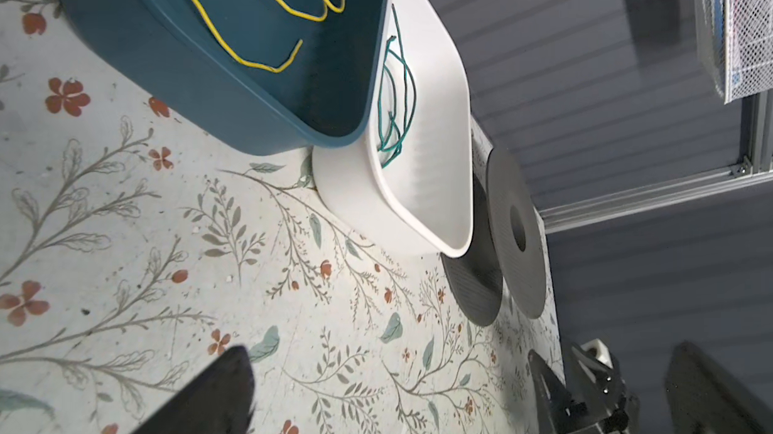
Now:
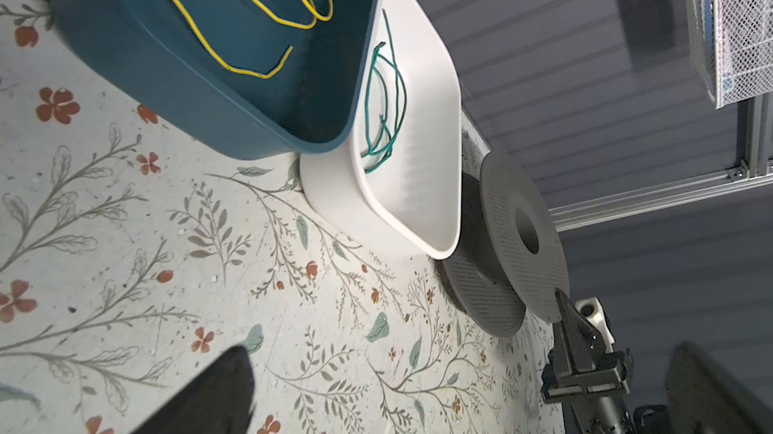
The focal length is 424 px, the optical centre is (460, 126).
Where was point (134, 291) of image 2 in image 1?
[148, 292]
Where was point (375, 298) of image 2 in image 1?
[388, 298]
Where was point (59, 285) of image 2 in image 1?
[72, 285]
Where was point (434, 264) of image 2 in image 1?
[444, 263]
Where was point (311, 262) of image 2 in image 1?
[325, 261]
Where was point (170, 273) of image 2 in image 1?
[185, 273]
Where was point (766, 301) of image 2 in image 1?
[772, 298]
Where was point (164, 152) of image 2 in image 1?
[177, 146]
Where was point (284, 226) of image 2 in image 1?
[298, 224]
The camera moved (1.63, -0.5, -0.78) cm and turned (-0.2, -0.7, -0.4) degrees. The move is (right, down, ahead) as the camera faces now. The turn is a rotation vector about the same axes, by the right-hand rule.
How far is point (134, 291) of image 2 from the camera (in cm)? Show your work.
Match in image 1: (148, 292)
Lens distortion: small, but non-square pixels can throw off triangulation
Estimated depth ~ 20.3 cm
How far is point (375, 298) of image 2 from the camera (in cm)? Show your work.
Match in image 1: (388, 298)
Lens distortion: small, but non-square pixels can throw off triangulation
Estimated depth ~ 36.7 cm
